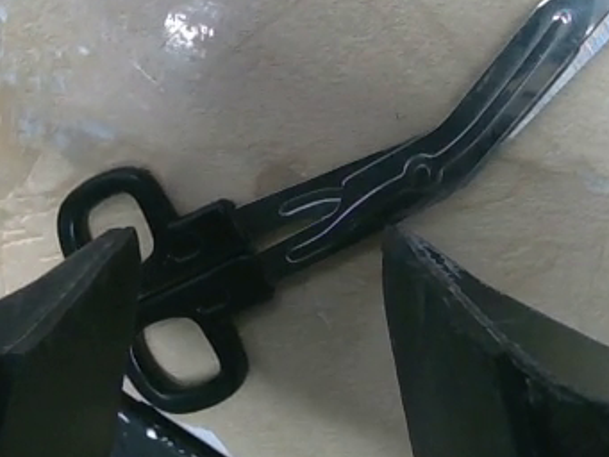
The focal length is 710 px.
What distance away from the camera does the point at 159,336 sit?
178 millimetres

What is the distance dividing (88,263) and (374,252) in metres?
0.063

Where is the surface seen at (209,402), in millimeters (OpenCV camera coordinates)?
(-24, 43, 177)

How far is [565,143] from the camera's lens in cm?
13.8

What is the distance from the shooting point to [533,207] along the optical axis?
0.143 meters

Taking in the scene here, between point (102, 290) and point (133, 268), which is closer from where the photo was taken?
point (102, 290)

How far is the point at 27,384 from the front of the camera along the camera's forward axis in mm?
83

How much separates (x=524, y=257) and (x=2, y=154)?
0.423ft

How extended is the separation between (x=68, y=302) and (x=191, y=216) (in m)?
0.065

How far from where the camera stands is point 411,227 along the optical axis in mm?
151

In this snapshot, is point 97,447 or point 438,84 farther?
point 438,84

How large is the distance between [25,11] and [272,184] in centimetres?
7.4

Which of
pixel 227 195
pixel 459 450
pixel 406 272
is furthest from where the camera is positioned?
pixel 227 195

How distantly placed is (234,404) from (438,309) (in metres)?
0.082

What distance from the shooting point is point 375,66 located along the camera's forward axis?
0.144 metres

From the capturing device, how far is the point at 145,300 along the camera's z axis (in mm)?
171

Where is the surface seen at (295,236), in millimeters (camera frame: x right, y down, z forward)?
(-2, 2, 158)

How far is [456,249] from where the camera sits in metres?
0.150

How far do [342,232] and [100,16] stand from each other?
0.075m

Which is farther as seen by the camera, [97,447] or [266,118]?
[266,118]

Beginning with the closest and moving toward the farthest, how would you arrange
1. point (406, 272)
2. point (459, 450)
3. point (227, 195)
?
point (459, 450) → point (406, 272) → point (227, 195)

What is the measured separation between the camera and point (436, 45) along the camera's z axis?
0.139 metres

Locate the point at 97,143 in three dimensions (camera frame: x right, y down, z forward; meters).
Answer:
(-0.051, -0.021, 0.168)
